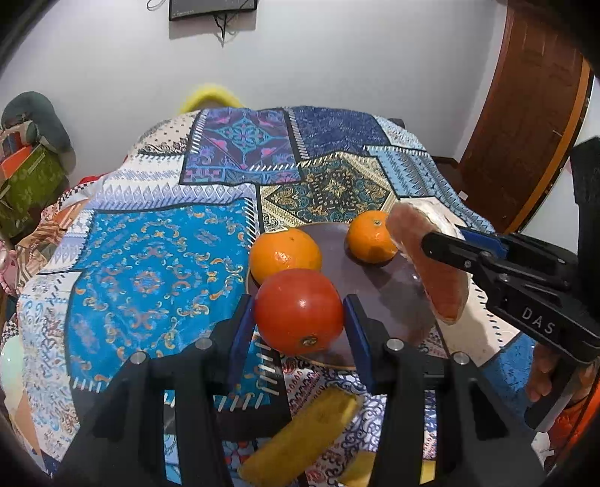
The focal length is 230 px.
Please compare the point at 273,129 and the point at 324,249 and say which is nearer to the camera. The point at 324,249.
Please compare the point at 169,106 and the point at 273,238 and say which is nearer to the camera. The point at 273,238.
Please compare the point at 154,318 and the point at 284,297 and say which is nearer to the camera. The point at 284,297.
Estimate the camera's range to the point at 486,254. [mm] 100 millimetres.
Could you tell me how far apart the point at 169,106 and the point at 486,254 really are (mm)? 1286 millimetres.
